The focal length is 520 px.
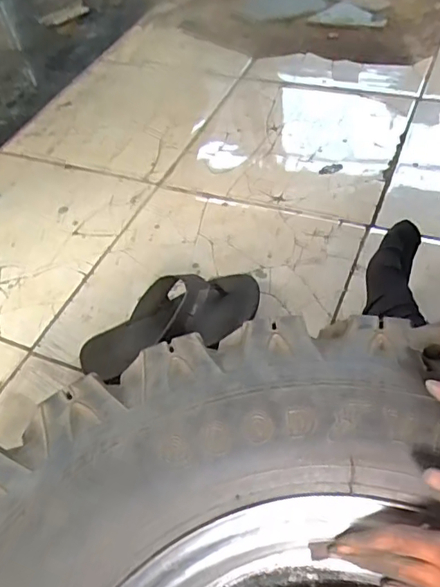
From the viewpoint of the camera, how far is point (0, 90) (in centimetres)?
115.5

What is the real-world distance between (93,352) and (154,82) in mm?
690

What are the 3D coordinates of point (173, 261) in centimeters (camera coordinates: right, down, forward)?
(-7.5, -5.1, 83.1)

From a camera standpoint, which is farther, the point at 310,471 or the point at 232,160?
the point at 232,160

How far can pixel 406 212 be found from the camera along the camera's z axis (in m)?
0.832

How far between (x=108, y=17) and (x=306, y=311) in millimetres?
1070

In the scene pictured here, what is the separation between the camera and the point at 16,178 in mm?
972

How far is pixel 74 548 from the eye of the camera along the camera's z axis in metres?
0.370

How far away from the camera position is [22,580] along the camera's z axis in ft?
1.168

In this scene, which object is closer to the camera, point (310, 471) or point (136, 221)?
point (310, 471)

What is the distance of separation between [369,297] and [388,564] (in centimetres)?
34.2

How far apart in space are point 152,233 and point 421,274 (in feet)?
1.411

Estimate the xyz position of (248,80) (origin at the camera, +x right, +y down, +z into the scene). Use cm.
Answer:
(6.1, -45.2, 109.2)

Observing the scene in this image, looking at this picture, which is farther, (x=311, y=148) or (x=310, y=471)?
(x=311, y=148)

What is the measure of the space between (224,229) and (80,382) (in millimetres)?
464

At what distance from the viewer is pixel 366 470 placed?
0.400 meters

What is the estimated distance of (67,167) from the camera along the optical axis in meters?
0.989

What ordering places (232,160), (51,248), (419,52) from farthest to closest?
1. (419,52)
2. (232,160)
3. (51,248)

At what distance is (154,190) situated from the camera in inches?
36.91

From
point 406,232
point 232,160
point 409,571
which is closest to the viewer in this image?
point 409,571

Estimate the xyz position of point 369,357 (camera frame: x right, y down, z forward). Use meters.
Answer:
(0.133, 0.057, 0.456)

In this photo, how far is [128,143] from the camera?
39.46 inches

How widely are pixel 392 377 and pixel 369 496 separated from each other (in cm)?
9.6
